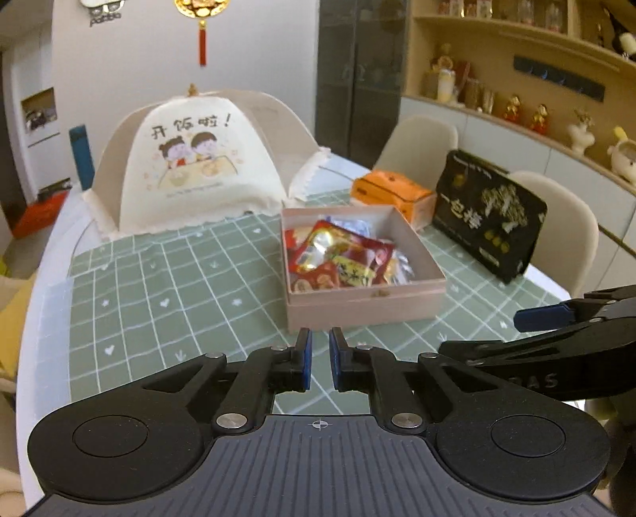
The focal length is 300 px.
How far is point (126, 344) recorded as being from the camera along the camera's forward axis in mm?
315

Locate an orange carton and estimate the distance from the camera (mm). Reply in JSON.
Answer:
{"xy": [391, 194], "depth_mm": 533}

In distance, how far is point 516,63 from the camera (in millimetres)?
939

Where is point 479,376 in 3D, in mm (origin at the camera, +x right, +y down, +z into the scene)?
(47, 33, 73)

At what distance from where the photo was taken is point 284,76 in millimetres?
1769

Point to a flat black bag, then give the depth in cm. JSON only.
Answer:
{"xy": [488, 214], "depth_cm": 45.7}

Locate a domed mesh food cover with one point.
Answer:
[190,159]

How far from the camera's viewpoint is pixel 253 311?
0.380m

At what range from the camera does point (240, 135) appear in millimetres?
567

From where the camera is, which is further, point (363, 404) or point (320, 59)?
point (320, 59)

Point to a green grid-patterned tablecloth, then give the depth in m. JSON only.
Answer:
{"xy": [159, 302], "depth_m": 0.379}

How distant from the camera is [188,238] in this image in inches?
20.00

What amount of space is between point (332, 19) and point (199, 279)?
6.505 feet

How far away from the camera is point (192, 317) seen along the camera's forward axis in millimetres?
365

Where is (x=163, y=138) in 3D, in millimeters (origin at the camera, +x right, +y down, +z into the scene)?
(-324, -258, 520)

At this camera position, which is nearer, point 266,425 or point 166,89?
point 266,425

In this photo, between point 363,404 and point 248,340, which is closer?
point 363,404

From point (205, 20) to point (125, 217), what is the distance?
5.305ft

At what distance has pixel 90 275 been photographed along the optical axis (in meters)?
0.412

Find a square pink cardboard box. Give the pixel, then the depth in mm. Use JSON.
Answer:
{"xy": [363, 302], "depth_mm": 336}

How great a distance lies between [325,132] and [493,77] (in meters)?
1.256

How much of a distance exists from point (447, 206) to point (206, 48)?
69.78 inches
